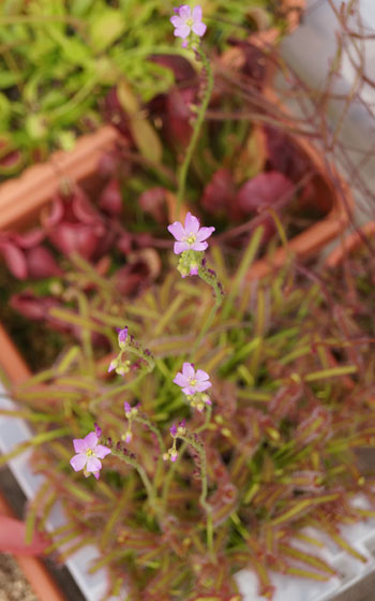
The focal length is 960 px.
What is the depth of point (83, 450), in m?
0.367
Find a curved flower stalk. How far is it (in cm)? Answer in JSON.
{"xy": [192, 41], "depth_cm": 40.0}
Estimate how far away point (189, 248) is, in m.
0.353
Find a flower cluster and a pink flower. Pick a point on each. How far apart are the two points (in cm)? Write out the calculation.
Flower cluster: at (190, 244), depth ≈ 35.4 cm
Pink flower: at (88, 454), depth ≈ 36.7 cm
Gap in the image plane ≈ 8.8 cm
Depth gap = 36.7 - 35.4 = 1.3 cm
Distance = sqrt(gap in the image plane^2 + depth gap^2) = sqrt(8.8^2 + 1.3^2) = 8.9 cm
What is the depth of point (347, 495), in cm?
54.2
